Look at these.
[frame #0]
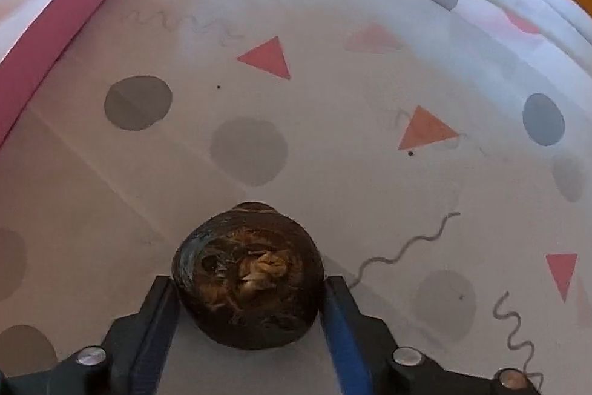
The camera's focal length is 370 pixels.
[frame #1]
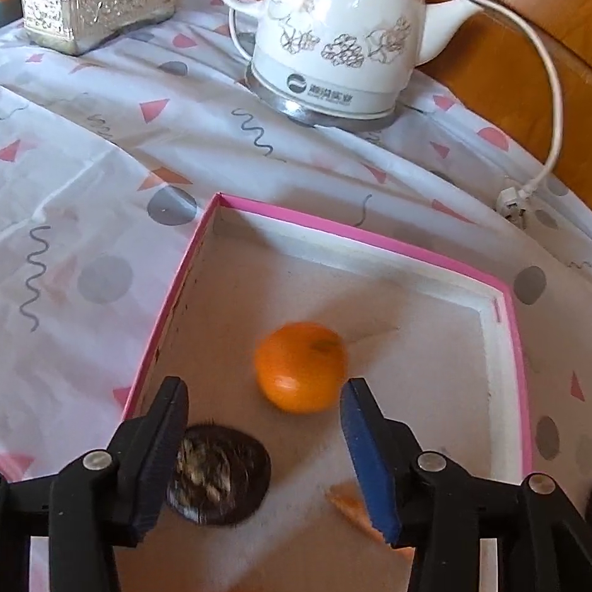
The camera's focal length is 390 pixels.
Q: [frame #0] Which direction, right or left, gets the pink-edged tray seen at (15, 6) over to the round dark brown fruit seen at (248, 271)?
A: Right.
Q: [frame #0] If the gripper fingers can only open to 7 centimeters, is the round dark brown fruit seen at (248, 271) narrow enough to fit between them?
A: Yep.
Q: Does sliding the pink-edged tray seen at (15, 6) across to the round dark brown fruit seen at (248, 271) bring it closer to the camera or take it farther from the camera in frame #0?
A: Closer.
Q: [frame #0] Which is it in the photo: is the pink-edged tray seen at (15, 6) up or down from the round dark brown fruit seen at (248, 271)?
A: Up.
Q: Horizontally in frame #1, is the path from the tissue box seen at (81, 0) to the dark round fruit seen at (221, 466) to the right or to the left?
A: Right.
